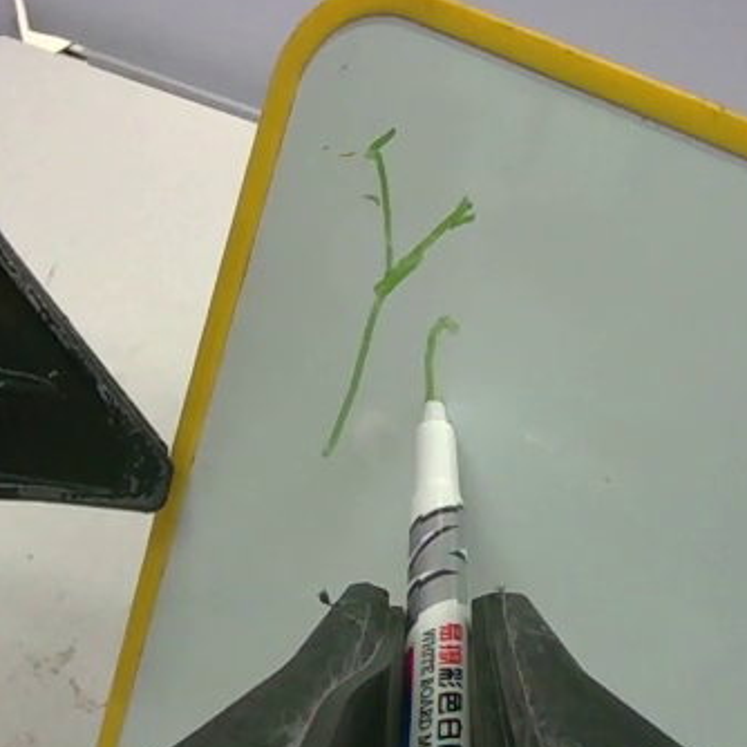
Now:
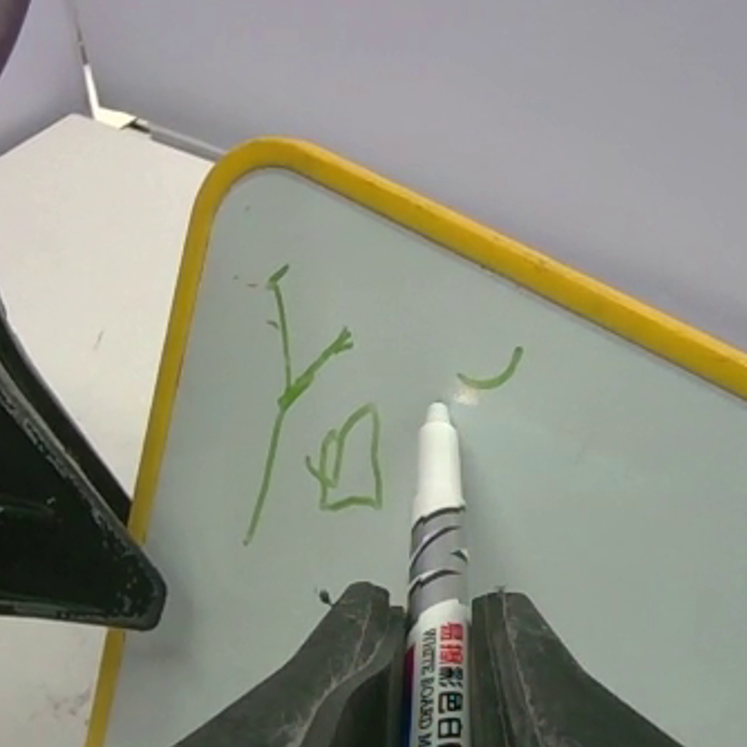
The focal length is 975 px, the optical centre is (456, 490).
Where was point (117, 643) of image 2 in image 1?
[158, 575]
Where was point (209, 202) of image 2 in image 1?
[294, 60]
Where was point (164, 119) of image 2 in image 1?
[105, 44]
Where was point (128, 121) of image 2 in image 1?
[63, 47]
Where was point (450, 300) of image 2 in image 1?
[599, 160]
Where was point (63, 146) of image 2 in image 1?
out of view
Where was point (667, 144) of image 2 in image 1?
[657, 76]
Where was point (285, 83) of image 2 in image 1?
[242, 8]
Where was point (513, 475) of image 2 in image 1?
[670, 357]
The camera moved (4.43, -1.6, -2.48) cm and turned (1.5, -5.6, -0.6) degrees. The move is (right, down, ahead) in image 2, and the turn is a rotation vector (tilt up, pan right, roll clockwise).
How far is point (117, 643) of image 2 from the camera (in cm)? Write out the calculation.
Same point in image 1: (158, 575)
Lens distortion: small
Corrected for the turn = (158, 575) rotated by (-1.5, 5.6, 0.6) degrees = (258, 596)
Shift in x = 258 − 117 = 141 px
Pixels from centre = 258 − 456 = -198 px
Depth = (focal length × move right − pixels from centre × move ahead) ÷ shift = (975 × 4.43 − (-198) × (-2.48)) ÷ 141 = (4319.25 − 491.04) ÷ 141 = 3828.21 ÷ 141 = 27.2 cm
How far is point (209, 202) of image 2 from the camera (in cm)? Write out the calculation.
Same point in image 1: (294, 60)
Lens distortion: small
Corrected for the turn = (294, 60) rotated by (-1.5, 5.6, 0.6) degrees = (396, 94)
Shift in x = 396 − 209 = 187 px
Pixels from centre = 396 − 456 = -60 px
Depth = (focal length × move right − pixels from centre × move ahead) ÷ shift = (975 × 4.43 − (-60) × (-2.48)) ÷ 187 = (4319.25 − 148.8) ÷ 187 = 4170.45 ÷ 187 = 22.3 cm
